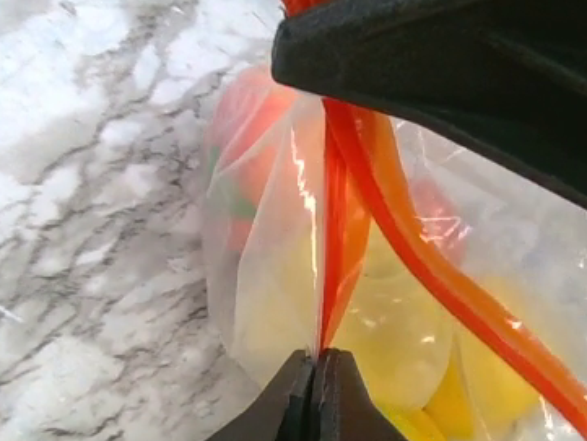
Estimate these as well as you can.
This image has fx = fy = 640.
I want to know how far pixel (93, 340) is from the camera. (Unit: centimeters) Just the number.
27.2
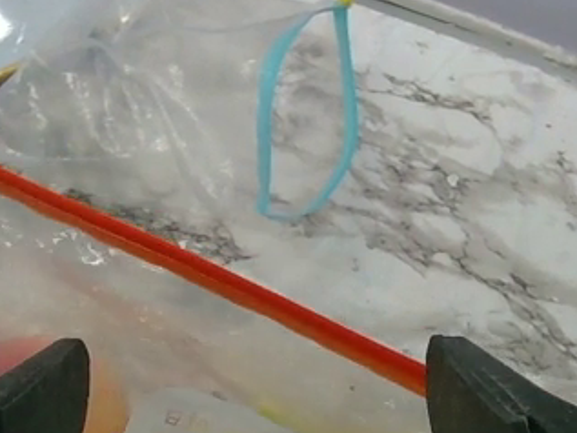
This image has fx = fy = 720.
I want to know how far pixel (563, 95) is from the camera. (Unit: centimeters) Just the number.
57.8
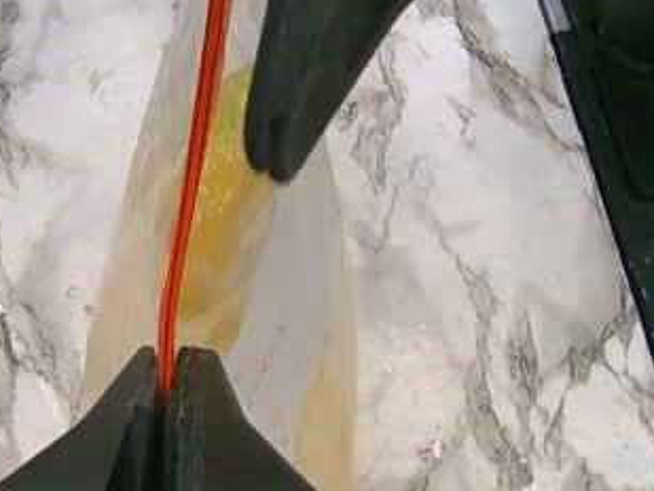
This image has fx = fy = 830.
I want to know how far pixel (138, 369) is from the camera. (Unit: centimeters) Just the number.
12.6
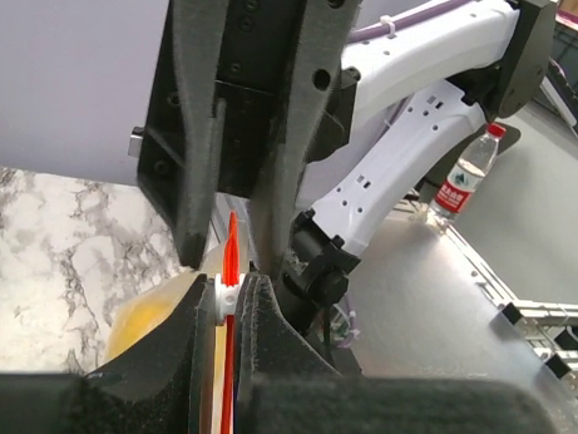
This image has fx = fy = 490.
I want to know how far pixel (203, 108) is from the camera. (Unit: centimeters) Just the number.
16.9
